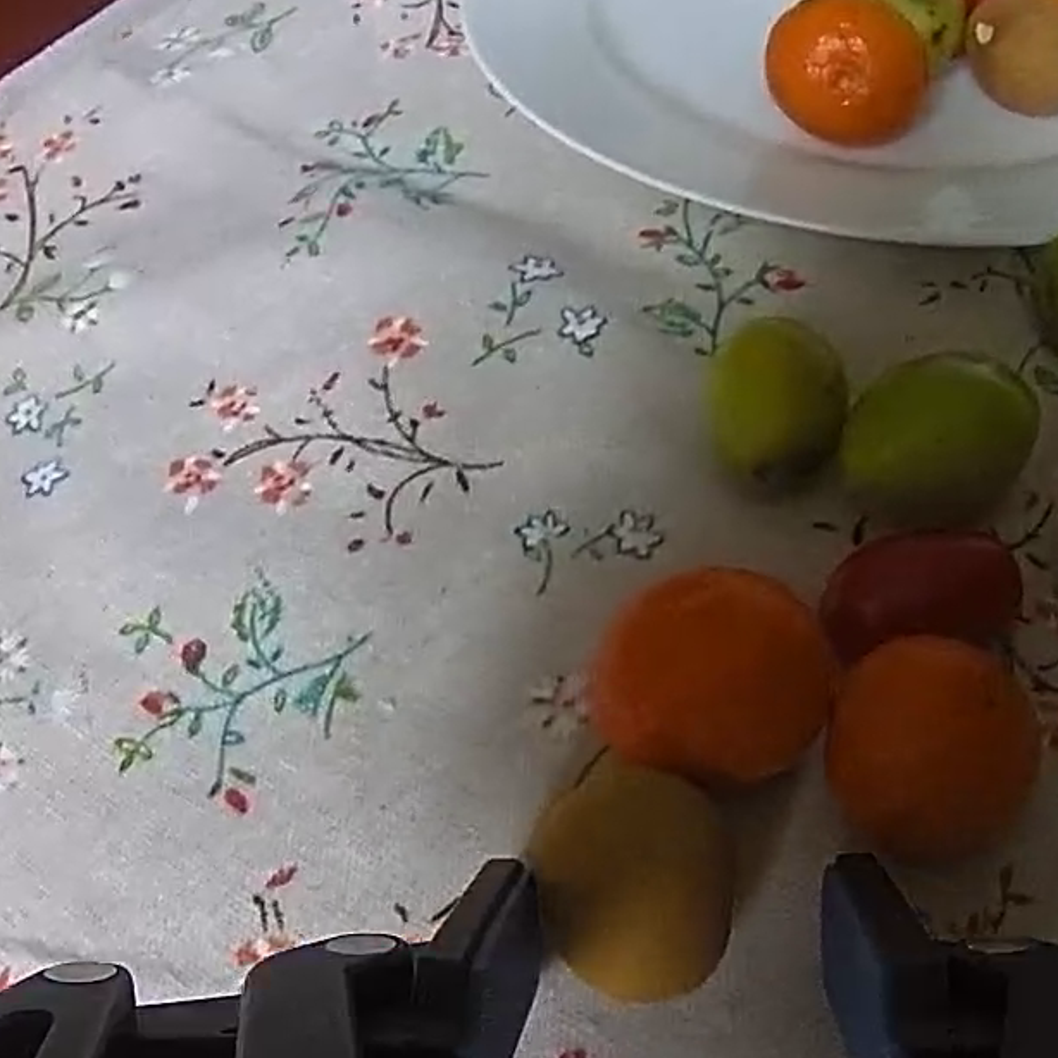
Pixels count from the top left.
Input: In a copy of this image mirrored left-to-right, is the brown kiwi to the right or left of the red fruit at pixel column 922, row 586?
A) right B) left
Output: A)
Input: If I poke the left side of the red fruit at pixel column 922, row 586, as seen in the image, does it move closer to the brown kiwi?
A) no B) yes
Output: A)
